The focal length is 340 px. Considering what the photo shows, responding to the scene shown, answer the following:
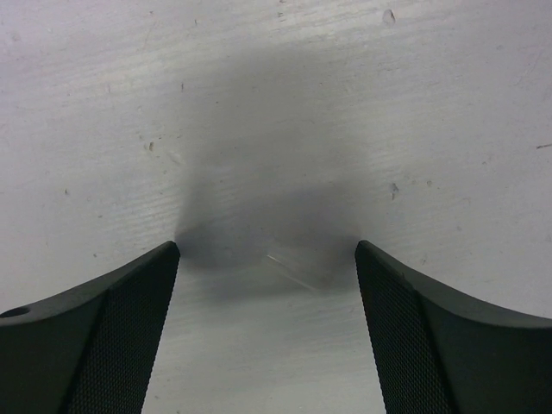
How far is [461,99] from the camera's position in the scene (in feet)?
0.418

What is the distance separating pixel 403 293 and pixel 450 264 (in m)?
0.074

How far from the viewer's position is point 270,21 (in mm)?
118

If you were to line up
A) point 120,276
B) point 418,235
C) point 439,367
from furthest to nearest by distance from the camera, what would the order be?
point 418,235, point 120,276, point 439,367

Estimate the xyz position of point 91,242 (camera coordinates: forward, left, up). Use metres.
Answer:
(0.152, 0.086, -0.015)

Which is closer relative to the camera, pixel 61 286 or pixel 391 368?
pixel 391 368

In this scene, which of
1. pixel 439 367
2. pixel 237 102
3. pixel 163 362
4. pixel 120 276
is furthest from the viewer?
pixel 163 362

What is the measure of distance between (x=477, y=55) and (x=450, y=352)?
10.7 centimetres

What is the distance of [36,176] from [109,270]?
2.01 inches

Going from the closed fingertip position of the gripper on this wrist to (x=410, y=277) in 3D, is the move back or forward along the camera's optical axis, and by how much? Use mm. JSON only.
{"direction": "back", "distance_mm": 47}

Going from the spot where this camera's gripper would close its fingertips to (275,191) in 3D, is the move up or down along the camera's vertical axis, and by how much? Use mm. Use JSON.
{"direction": "up", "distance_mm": 32}

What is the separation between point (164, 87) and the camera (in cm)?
12.6

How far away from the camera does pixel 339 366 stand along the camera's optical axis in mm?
179

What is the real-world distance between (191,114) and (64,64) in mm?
49

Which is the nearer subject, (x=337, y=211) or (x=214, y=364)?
(x=337, y=211)

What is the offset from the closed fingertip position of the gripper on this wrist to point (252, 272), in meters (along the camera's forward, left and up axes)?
(0.009, 0.005, -0.005)

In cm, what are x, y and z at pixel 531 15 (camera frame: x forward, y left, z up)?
(11.7, -8.8, 6.8)

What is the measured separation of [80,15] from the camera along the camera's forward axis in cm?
11.7

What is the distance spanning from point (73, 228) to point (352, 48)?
0.139 meters

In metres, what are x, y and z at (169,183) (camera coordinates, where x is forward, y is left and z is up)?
(0.141, 0.047, 0.011)

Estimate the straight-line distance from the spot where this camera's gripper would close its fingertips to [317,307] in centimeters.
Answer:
3.9

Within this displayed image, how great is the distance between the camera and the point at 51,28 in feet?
0.390

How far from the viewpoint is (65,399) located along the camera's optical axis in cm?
7.4

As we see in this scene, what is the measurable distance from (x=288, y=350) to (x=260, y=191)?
0.089m

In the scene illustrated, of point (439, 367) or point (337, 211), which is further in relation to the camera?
point (337, 211)

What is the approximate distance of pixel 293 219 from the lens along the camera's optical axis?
0.481 ft

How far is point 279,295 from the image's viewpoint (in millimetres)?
162
